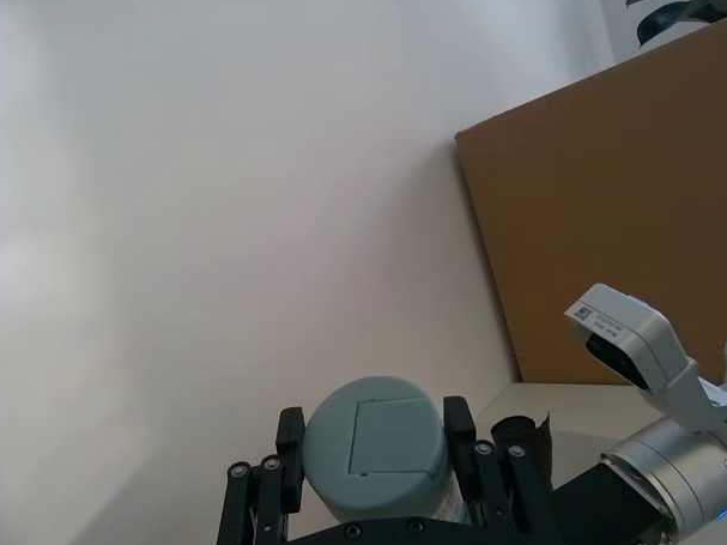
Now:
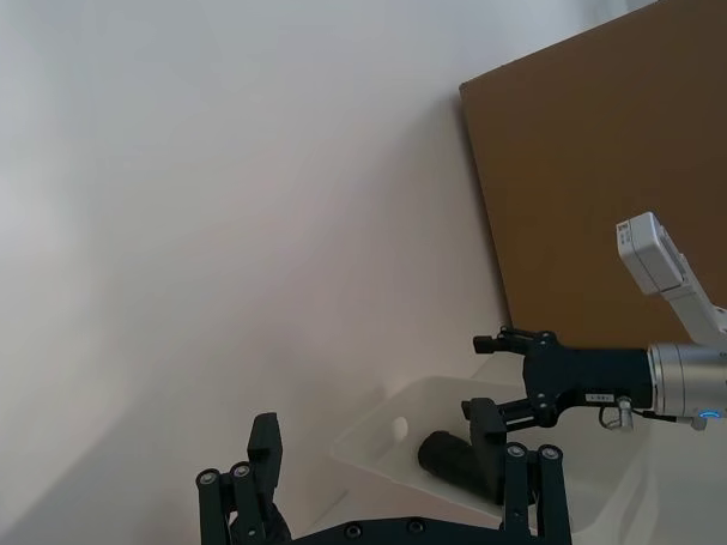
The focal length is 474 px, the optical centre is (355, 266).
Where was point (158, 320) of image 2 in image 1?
[172, 370]
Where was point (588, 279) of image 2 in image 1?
hidden
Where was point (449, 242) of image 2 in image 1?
[451, 284]
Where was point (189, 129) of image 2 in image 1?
[202, 187]
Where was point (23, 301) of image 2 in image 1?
[46, 355]
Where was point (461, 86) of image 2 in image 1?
[457, 135]
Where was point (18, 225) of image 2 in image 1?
[43, 283]
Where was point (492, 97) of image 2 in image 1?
[487, 145]
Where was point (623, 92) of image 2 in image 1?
[611, 141]
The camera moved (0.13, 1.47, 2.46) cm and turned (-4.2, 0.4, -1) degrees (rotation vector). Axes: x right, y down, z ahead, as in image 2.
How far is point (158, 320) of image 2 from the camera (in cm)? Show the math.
Match in image 1: (172, 370)
Lens distortion: small
With the camera's turn undone = (172, 370) rotated by (4.2, -0.4, 1) degrees = (169, 331)
Disparity in x = 169 - 158 = 11 px
Pixels from centre = 169 - 355 = -186 px
Depth = (focal length * move right - pixels from centre * move ahead) / disparity = (474 * 0.13 - (-186) * 2.46) / 11 = (61.62 - (-457.56)) / 11 = 519.18 / 11 = 47.2 cm
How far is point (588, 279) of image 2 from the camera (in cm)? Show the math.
Match in image 1: hidden, so can't triangulate
Depth by eye ~ 78.6 cm
